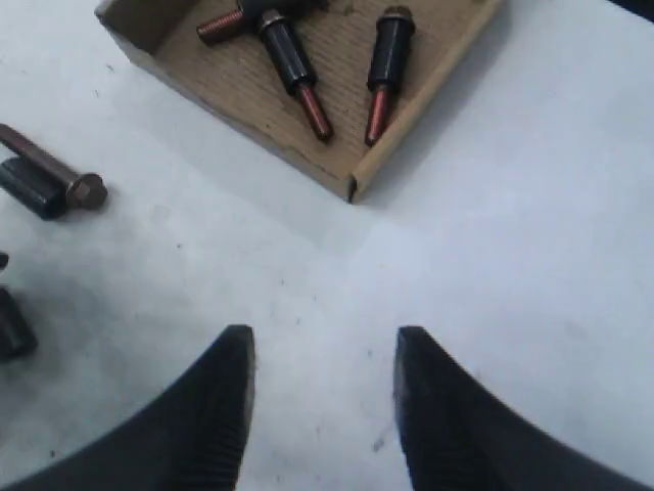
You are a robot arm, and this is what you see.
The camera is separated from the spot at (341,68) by 10.6 inches.
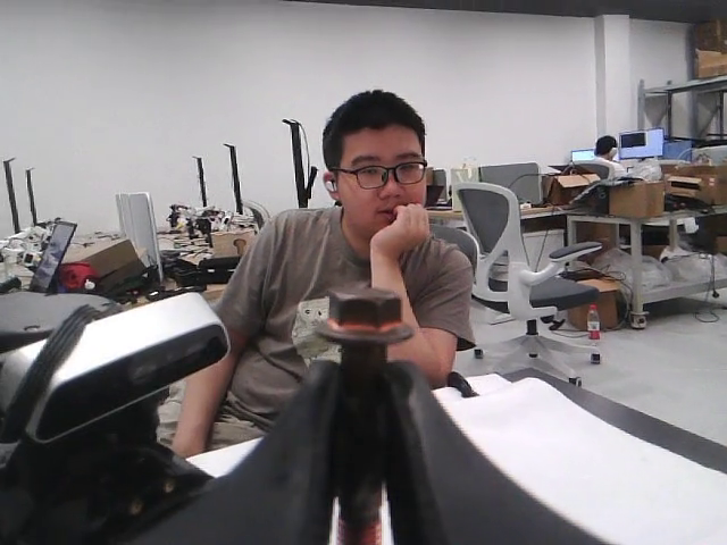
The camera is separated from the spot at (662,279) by 139.0 inches.
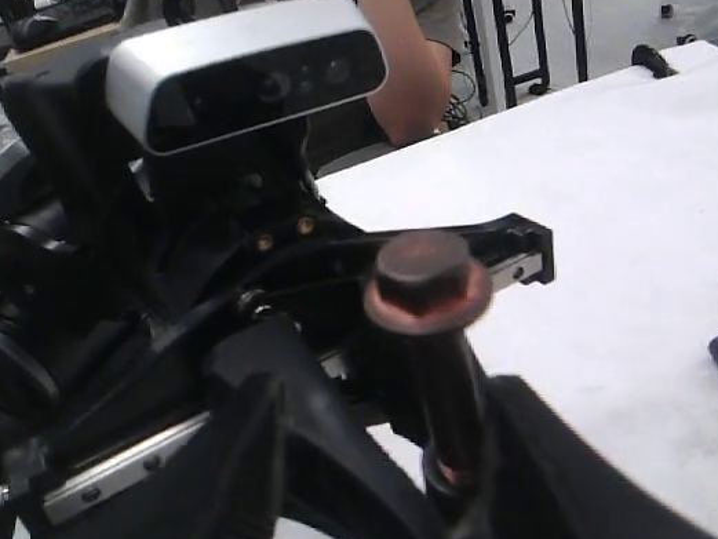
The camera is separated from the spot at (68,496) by 6.5 inches.
